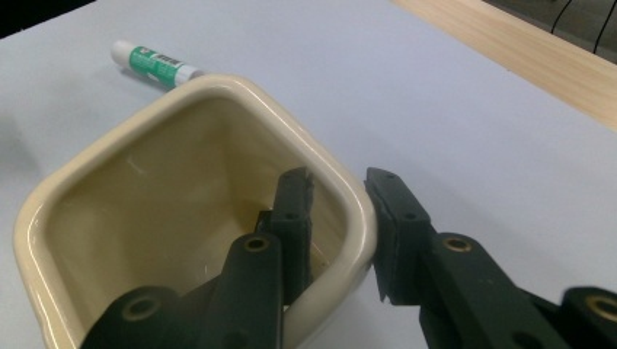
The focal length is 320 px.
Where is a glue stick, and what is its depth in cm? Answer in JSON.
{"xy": [168, 70], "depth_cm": 27.4}
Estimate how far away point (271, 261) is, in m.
0.065
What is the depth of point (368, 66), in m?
0.292
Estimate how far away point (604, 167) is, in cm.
22.6
